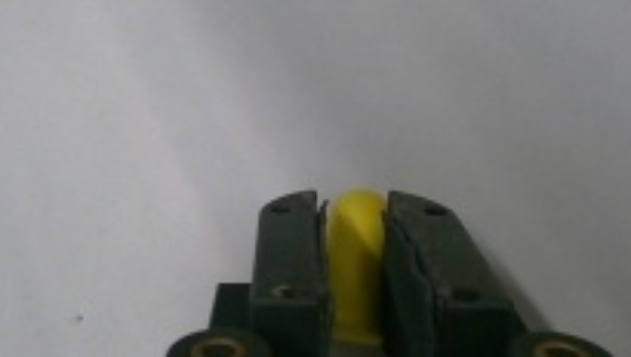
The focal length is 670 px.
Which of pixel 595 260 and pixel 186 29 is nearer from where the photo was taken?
pixel 595 260

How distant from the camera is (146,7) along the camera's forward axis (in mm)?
147

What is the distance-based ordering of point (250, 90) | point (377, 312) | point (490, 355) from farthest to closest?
point (250, 90) → point (377, 312) → point (490, 355)

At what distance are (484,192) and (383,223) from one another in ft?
0.113

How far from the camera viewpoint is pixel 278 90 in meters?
0.134

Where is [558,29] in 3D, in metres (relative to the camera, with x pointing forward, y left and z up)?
(0.135, -0.048, 0.029)

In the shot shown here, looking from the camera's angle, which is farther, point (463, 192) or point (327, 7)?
point (327, 7)

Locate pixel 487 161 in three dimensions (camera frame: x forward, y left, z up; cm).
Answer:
(12.4, -3.1, 0.3)

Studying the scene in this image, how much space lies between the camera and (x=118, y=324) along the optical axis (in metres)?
0.116

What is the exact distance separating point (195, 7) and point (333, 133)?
44 millimetres

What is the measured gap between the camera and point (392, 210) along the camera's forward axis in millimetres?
92

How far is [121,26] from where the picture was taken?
145mm

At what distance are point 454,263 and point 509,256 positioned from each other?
42 millimetres

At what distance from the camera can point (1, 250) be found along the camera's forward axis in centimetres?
12.4

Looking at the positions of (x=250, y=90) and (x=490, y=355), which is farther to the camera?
(x=250, y=90)

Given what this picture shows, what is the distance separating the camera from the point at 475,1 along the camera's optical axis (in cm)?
14.0

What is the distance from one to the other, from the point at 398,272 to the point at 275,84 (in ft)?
0.203

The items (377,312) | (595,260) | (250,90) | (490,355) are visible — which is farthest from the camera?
(250,90)

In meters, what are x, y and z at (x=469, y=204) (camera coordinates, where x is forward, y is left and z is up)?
(0.120, -0.027, -0.005)

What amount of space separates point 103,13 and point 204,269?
6.6 centimetres

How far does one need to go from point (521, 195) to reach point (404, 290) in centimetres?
4.7

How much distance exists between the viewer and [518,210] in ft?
0.391

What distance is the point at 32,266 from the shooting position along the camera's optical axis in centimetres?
12.2
